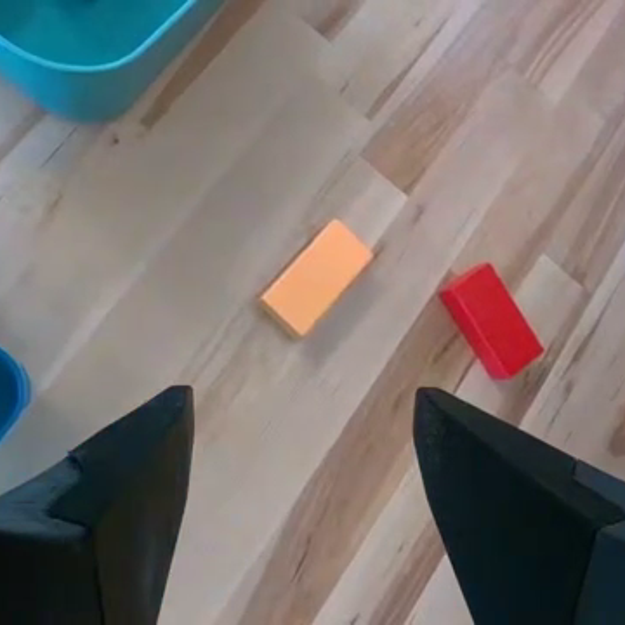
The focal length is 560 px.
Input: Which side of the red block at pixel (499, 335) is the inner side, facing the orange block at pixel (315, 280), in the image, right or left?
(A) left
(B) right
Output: A
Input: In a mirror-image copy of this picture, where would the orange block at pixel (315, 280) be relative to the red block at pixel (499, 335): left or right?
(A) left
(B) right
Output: B
